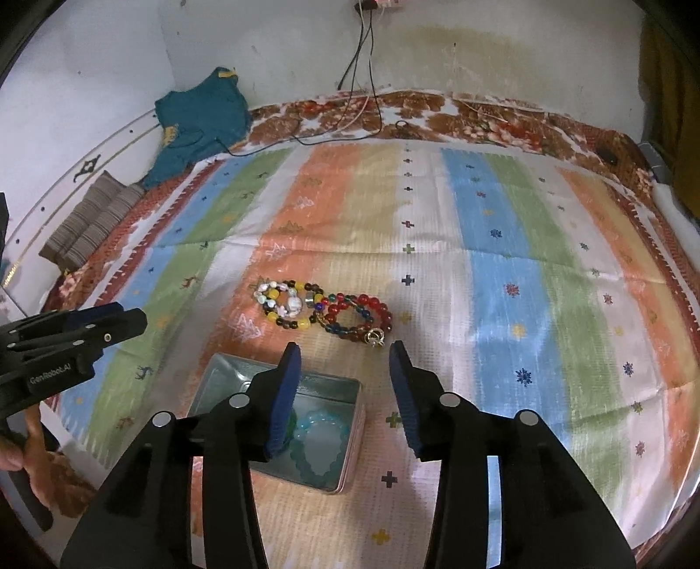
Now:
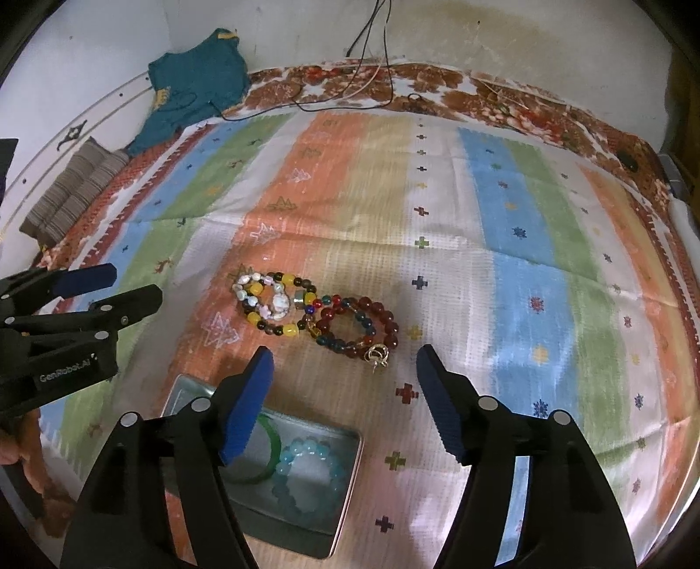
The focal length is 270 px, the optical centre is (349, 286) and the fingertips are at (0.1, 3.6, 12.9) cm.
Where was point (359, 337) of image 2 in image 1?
[360, 324]
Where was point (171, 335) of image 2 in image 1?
[200, 335]
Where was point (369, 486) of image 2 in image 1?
[374, 445]
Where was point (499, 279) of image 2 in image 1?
[476, 272]
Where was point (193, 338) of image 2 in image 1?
[221, 334]
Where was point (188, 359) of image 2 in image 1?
[217, 352]
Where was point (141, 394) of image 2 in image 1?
[173, 385]
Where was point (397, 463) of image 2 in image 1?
[396, 421]
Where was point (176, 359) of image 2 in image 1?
[206, 352]
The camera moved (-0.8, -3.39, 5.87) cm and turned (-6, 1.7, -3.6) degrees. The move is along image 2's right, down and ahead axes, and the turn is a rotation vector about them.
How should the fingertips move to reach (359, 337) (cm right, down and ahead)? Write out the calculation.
Same point in image 1: (360, 324)
Lens distortion: small
With the camera's turn undone = (360, 324) rotated by (6, -1.7, 3.6) degrees = (350, 296)
Shift in y = 296 - 337 = -41 px
Pixels from centre = 296 - 286 = 10 px
Depth = (focal length * move down - pixels from centre * move ahead) / shift = (270 * (-3.39) - 10 * 5.87) / (-41) = (-915.3 - 58.7) / (-41) = -974 / (-41) = 23.8 cm
Right of the camera = (x - centre x) * depth / focal length = (359 - 349) * 23.8 / 270 = 0.9 cm
Down from the camera = (y - centre y) * depth / focal length = (337 - 286) * 23.8 / 270 = 4.5 cm
Offset = (right, down, depth) - fingertips = (0.9, 4.5, 23.8) - (0.1, 3.6, 12.9) = (0.8, 0.9, 10.9) cm
Would closing now pinch that exact spot? no
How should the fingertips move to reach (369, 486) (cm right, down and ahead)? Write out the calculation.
Same point in image 1: (374, 445)
Lens distortion: too large to triangulate
Depth by eye: about 16.3 cm
Right of the camera: about 1.5 cm
Down from the camera: about 15.2 cm
Offset = (right, down, depth) - fingertips = (1.5, 15.2, 16.3) - (0.1, 3.6, 12.9) = (1.4, 11.6, 3.4) cm
Would closing now pinch that exact spot? no
